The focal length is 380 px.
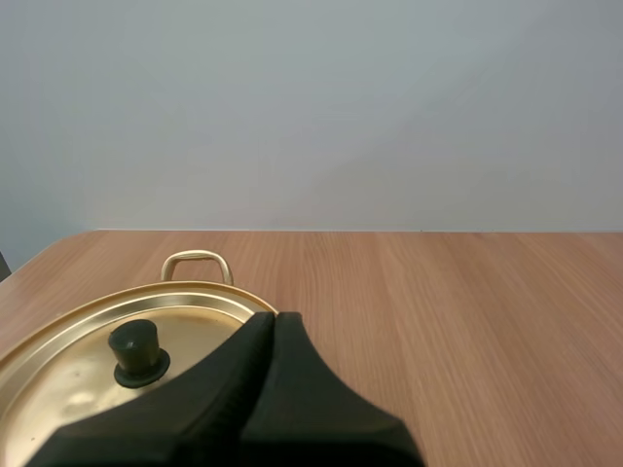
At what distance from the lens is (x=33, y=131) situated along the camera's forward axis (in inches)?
17.74

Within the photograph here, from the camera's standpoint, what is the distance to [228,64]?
16.28 inches

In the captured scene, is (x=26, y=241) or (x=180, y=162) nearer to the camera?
(x=180, y=162)

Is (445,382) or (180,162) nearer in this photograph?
(445,382)

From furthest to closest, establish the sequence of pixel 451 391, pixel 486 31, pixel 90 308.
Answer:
pixel 486 31, pixel 451 391, pixel 90 308

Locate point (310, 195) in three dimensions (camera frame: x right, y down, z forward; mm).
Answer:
(-11, -48, 487)

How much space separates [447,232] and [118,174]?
1.416 ft

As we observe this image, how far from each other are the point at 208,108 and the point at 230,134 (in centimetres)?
3.7

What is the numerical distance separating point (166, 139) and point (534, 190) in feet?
1.52

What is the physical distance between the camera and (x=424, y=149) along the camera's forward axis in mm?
456

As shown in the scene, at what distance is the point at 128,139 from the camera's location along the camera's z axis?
455 millimetres

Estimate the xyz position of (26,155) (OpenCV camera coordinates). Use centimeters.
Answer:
(-36.2, -9.7, 46.5)

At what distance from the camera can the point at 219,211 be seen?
1.640ft

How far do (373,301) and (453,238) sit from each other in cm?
17.3

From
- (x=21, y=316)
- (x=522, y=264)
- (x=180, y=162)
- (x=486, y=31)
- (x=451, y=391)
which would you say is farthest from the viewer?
(x=180, y=162)

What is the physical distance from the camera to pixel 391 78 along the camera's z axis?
0.42m

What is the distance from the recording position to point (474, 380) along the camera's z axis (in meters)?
0.29

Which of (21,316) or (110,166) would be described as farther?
(110,166)

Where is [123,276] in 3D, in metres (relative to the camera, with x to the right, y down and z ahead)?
(-0.213, 0.048, 0.411)

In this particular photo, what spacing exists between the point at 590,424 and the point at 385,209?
30.6 cm

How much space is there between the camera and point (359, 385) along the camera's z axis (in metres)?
0.28

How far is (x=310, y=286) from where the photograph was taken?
0.40 m

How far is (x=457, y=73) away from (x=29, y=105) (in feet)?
1.61
